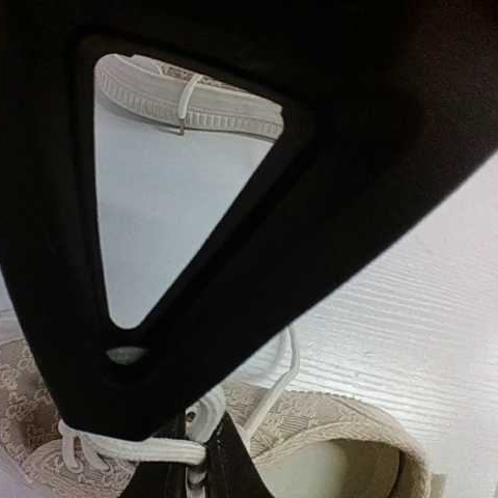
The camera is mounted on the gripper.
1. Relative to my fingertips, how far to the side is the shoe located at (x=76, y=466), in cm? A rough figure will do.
5 centimetres left
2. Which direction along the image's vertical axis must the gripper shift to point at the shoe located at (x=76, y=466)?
down
